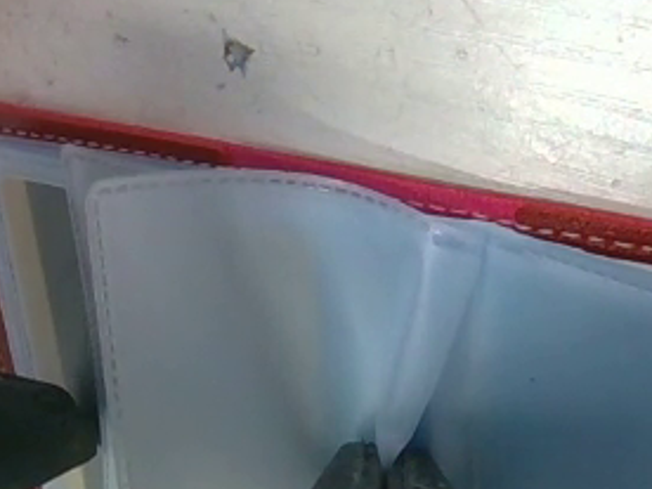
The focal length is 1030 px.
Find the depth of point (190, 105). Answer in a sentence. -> The z-distance from the camera to point (190, 105) is 14.7cm.
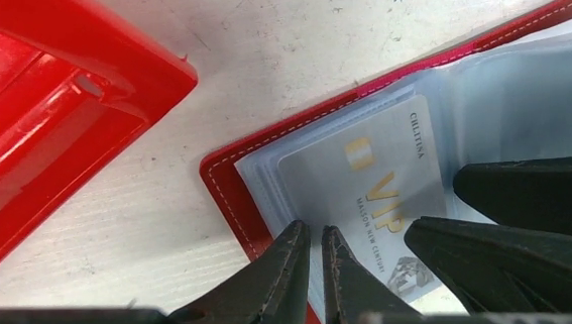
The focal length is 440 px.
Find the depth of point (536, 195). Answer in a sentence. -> The z-distance from the camera to point (536, 195) is 14.5cm.
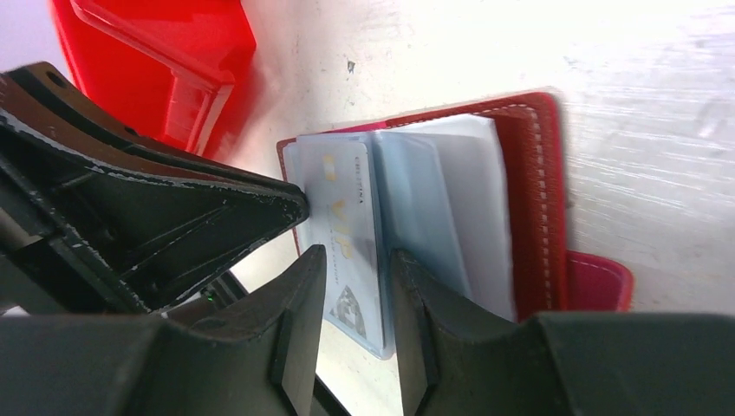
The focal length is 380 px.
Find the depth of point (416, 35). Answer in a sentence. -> The z-distance from the camera to point (416, 35) is 11.8cm.
